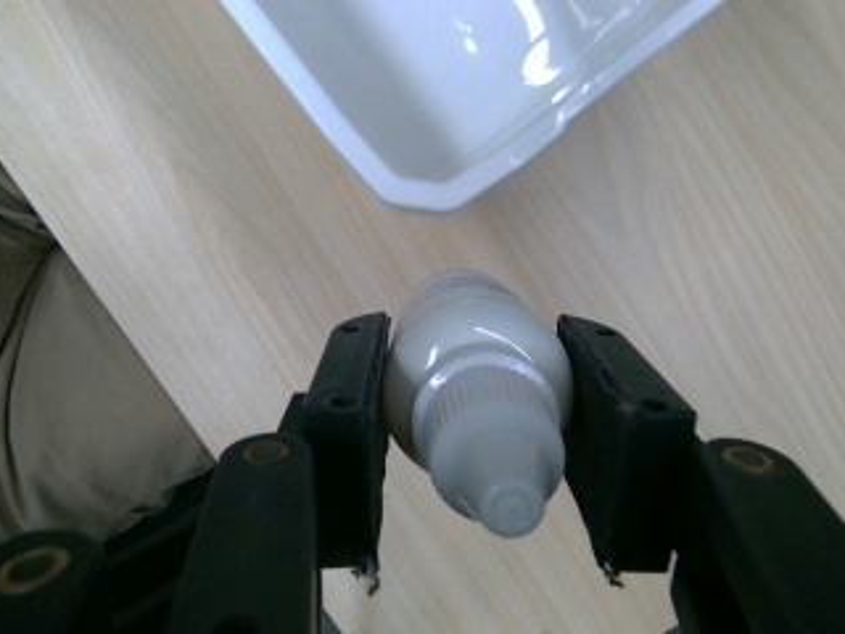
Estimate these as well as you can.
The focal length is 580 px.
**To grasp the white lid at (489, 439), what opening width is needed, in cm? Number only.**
1.9

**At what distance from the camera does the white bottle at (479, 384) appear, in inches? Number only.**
3.1

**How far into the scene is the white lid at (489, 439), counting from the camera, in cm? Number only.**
7.2

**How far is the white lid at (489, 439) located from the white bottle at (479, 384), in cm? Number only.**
0.9

